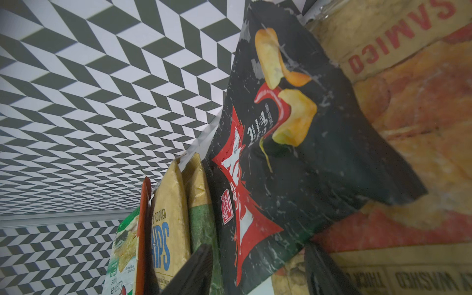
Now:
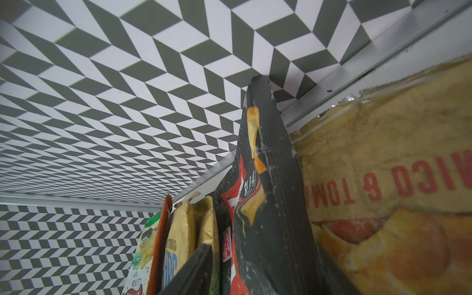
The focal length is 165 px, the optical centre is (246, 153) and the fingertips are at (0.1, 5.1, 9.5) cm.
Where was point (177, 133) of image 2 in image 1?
[153, 103]
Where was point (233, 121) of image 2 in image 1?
[210, 84]
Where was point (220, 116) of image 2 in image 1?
[198, 78]
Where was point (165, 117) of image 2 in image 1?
[138, 82]
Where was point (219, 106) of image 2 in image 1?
[196, 66]
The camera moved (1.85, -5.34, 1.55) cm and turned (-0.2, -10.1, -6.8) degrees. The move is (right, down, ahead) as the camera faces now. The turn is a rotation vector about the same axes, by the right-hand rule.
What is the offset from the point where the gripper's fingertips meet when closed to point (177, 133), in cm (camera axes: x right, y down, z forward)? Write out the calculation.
Same point in image 1: (153, 103)
Lens distortion: small
With the camera's turn undone = (153, 103) rotated by (0.2, 10.1, 6.8) degrees = (194, 98)
Parallax in y = 98 - 133 = -35 px
Pixels from centre = 98 - 153 = -55 px
Depth = (focal length * move down - pixels from centre * move ahead) / parallax = (165 * (-5.34) - (-55) * 1.55) / (-35) = (-881.1 - (-85.25)) / (-35) = -795.85 / (-35) = 22.7 cm
Right of the camera ≈ -9.6 cm
Down from the camera ≈ -2.6 cm
From the fingertips = (right, down, depth) - fingertips = (-9.6, -2.6, 22.7) - (0.1, 5.1, 9.5) = (-9.7, -7.7, 13.2) cm
If I closed now, would that point be between the fingertips? no
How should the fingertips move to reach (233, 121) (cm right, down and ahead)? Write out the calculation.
Same point in image 1: (210, 84)
Lens distortion: small
With the camera's turn undone = (210, 84) rotated by (0.2, 10.1, 6.8) degrees = (248, 83)
Parallax in y = 83 - 121 = -38 px
Pixels from centre = 83 - 153 = -70 px
Depth = (focal length * move down - pixels from centre * move ahead) / parallax = (165 * (-5.34) - (-70) * 1.55) / (-38) = (-881.1 - (-108.5)) / (-38) = -772.6 / (-38) = 20.3 cm
Right of the camera ≈ -1.6 cm
Down from the camera ≈ -3.7 cm
From the fingertips = (right, down, depth) - fingertips = (-1.6, -3.7, 20.3) - (0.1, 5.1, 9.5) = (-1.7, -8.8, 10.8) cm
If I closed now, would that point be between the fingertips? no
